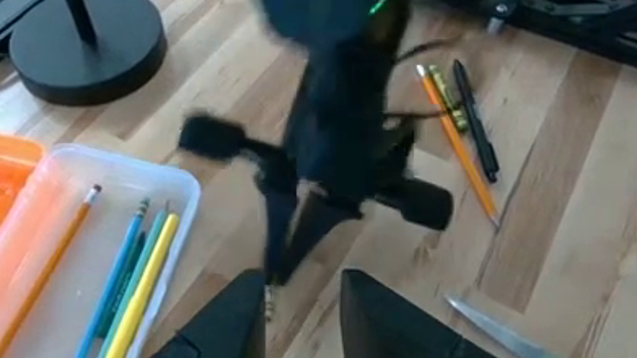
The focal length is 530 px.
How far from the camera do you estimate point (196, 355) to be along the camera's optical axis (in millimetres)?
68

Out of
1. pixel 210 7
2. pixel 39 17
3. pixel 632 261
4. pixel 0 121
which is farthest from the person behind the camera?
pixel 210 7

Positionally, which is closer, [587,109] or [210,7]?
[587,109]

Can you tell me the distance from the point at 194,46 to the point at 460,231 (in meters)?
0.323

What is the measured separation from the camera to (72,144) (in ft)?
1.528

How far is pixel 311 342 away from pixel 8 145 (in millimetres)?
318

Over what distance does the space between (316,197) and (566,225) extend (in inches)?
8.83

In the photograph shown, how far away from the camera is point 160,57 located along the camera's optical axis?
524 millimetres

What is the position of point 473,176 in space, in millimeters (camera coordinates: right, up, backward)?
(130, 1, -465)

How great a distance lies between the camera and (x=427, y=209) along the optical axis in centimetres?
35.5

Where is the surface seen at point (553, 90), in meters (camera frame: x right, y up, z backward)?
(0.222, 0.084, -0.534)

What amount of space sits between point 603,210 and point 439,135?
146mm

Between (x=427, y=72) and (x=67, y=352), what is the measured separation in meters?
0.410

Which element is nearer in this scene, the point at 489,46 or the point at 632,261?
the point at 632,261

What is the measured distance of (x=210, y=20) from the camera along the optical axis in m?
0.573

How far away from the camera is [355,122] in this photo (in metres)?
0.301

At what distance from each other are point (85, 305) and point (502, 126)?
391 mm

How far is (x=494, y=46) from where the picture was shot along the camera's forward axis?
568 millimetres

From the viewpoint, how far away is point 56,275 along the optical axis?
38.6cm

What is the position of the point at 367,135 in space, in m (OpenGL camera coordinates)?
(0.026, 0.023, -0.297)

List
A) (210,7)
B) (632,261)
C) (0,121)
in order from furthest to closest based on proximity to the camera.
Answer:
(210,7), (0,121), (632,261)

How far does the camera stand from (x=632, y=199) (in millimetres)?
465

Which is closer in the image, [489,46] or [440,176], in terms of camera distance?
[440,176]
